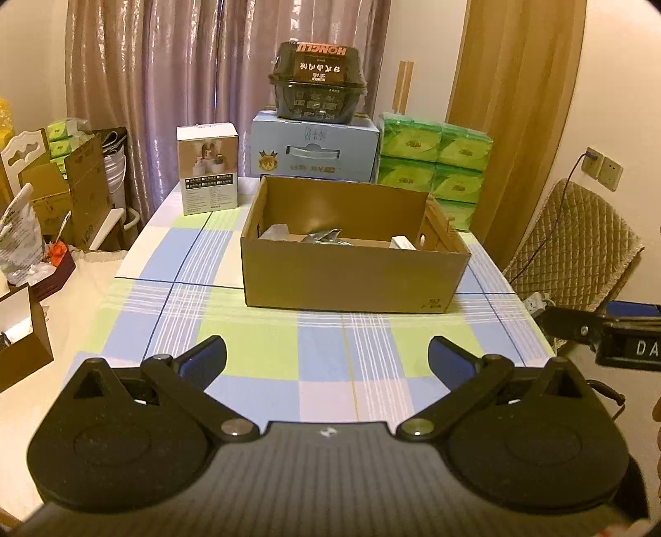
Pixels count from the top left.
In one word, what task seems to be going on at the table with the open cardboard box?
Packing

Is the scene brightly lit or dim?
Brightly lit

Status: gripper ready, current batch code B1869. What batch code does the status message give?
The batch code is B1869.

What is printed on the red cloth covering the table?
The cloth isn't red; it's blue, green and white plaid.

depth from camera for the surface at (189, 112)
No need to be exact. Answer in a sentence.
I'd say 1.37 m.

